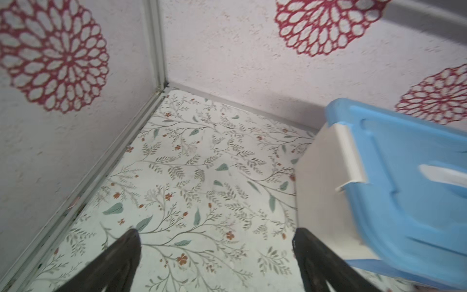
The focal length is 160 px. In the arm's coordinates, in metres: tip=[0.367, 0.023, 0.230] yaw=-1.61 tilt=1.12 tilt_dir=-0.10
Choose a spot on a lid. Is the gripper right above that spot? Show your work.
Lid: at (409, 206)
Spot straight below the gripper: (200, 265)
Gap right in the image ≈ 0.228 m
Gap up in the image ≈ 0.042 m
Image right, in the arm's axes = (cos(yaw), sin(yaw)) = (cos(-1.61), sin(-1.61)) = (-0.039, -0.999)
Image up, in the arm's axes = (-sin(yaw), cos(yaw)) = (0.999, -0.039)
Move = gap right × image right + gap up × image up = 0.228 × (-0.039, -0.999) + 0.042 × (0.999, -0.039) = (0.033, -0.229) m
New position = tip + move = (0.367, 0.023) + (0.033, -0.229) = (0.400, -0.206) m
Length of the move = √(0.033² + (-0.229)²) = 0.231 m
Lined up (within 0.02 m)? 0.231 ≥ 0.02, so no
